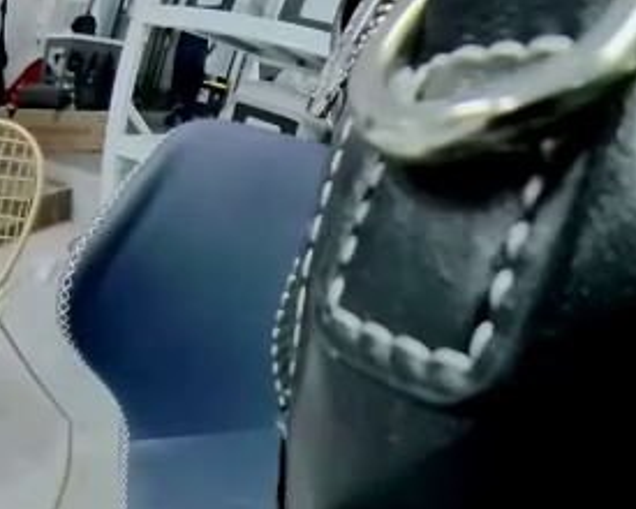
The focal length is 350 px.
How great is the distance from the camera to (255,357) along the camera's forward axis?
1.551 ft

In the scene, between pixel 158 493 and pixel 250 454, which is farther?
pixel 250 454

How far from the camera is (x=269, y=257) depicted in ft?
1.49

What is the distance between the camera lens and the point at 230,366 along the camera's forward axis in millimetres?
467

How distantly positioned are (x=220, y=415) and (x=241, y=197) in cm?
29.2

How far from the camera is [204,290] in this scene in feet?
1.41

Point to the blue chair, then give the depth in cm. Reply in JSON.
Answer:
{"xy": [186, 352], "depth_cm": 44.1}

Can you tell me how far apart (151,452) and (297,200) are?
38.2cm

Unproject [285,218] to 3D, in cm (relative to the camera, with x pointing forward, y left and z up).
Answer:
(45.6, 3.9, 4.3)

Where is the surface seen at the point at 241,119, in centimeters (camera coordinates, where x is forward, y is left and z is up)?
(116.8, 24.4, 41.3)

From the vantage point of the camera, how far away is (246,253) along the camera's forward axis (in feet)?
1.45

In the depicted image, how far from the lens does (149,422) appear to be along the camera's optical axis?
45.4 cm

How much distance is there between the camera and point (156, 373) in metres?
0.43

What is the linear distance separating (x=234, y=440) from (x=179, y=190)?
0.34 meters

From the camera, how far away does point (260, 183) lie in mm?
446

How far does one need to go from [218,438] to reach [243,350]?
15.1cm
